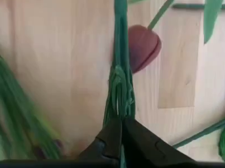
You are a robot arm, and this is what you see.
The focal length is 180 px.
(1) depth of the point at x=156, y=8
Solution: Looks like 18.7 centimeters.
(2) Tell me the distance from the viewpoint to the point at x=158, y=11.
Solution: Somewhere near 18.8 centimeters.
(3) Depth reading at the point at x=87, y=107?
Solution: Looks like 17.4 centimeters.
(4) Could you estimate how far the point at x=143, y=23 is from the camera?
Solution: It's 18.4 centimeters away.
